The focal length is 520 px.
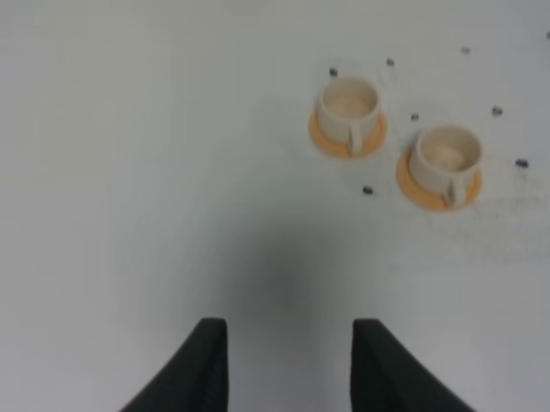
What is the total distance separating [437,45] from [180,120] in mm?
289

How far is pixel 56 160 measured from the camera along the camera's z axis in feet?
1.727

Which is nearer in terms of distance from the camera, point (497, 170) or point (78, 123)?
point (497, 170)

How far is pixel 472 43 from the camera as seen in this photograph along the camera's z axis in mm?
571

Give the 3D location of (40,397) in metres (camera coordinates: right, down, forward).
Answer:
(-0.182, 0.153, 0.413)

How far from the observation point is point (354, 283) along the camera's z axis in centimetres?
44.4

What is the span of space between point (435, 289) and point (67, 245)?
32.6 centimetres

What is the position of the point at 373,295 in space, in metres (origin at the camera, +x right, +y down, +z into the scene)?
(0.083, 0.078, 0.437)

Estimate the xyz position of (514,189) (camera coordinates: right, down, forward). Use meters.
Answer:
(0.219, -0.012, 0.480)

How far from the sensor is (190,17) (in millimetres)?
615

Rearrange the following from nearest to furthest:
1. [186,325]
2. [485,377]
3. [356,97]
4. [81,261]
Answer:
[485,377], [186,325], [81,261], [356,97]

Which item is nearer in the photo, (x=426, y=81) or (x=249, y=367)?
(x=249, y=367)

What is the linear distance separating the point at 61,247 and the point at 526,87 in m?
0.480

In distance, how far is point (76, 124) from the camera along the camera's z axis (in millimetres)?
547

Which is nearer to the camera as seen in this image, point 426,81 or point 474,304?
point 474,304

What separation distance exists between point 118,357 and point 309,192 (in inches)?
8.63

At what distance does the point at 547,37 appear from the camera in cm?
56.9

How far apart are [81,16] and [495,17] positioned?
477 mm

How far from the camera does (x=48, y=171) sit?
0.520 m

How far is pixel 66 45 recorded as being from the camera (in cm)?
60.5

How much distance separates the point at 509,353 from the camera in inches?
16.02

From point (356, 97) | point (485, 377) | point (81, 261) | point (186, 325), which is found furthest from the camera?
point (356, 97)

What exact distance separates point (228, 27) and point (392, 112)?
0.216m
